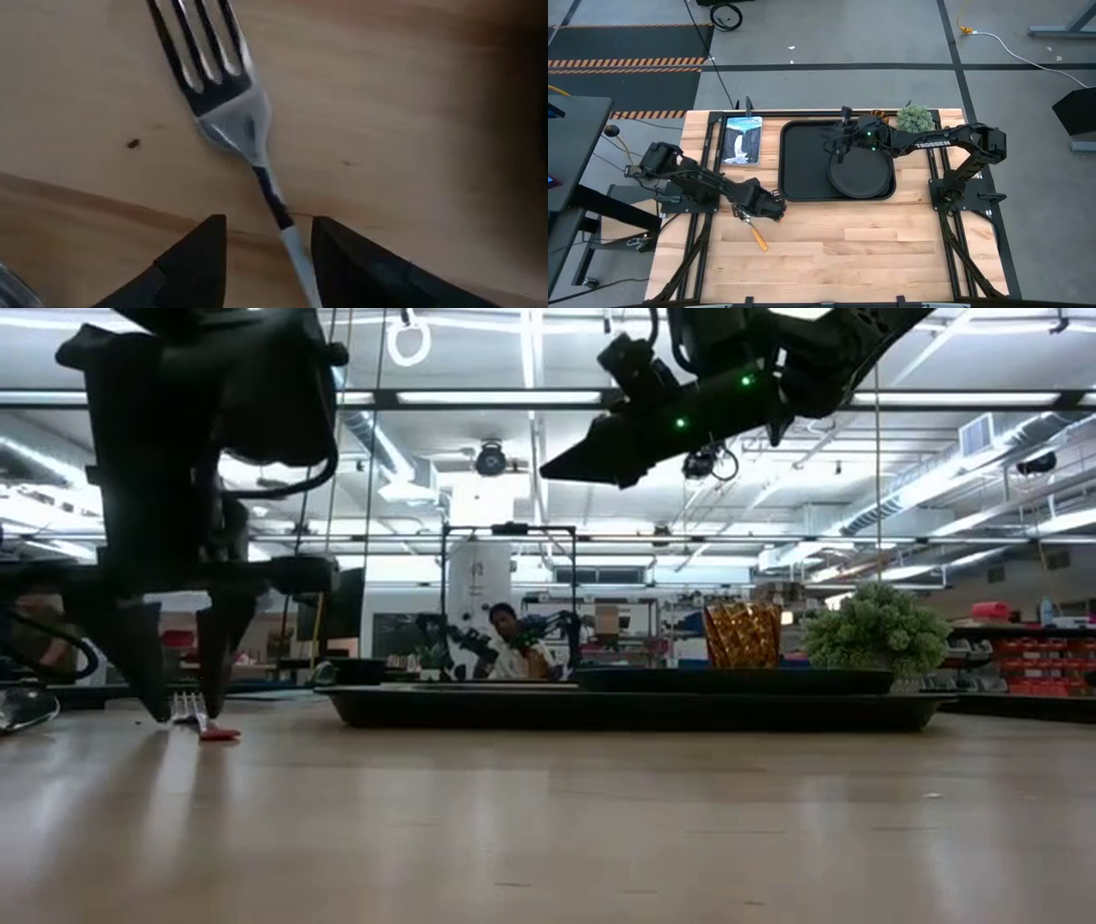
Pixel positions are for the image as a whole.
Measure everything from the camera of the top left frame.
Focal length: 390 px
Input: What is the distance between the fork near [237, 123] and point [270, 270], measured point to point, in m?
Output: 0.041 m
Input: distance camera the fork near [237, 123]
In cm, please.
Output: 10.1 cm
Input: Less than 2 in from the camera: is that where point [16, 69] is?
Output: No
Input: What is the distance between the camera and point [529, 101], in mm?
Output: 117 mm
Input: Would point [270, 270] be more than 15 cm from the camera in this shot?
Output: No
